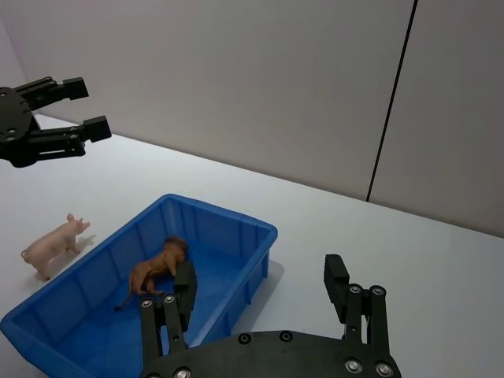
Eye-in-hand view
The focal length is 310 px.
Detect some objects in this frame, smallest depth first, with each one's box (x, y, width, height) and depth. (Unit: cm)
- blue plastic bin: [0, 195, 277, 183]; 33.5 cm
- brown lion figurine: [114, 236, 74, 75]; 36.6 cm
- pink pig figurine: [21, 213, 69, 68]; 38.9 cm

